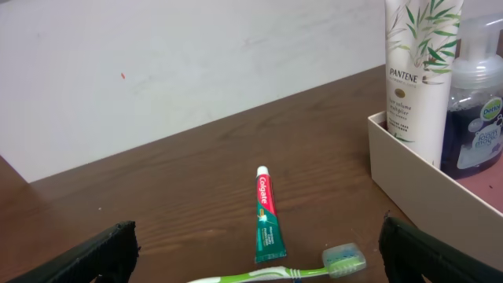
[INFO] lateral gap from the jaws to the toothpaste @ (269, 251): 0.018 metres to the right
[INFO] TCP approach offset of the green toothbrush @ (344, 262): 0.092 metres
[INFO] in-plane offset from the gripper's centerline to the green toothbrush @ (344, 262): 0.085 metres to the right; 0.132 metres down
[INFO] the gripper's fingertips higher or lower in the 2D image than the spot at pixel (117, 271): higher
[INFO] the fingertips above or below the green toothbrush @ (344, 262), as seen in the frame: above
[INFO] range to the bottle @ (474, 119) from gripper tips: 0.267 metres
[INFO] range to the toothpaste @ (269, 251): 0.274 metres
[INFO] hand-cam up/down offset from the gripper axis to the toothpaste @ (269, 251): 0.154 metres down
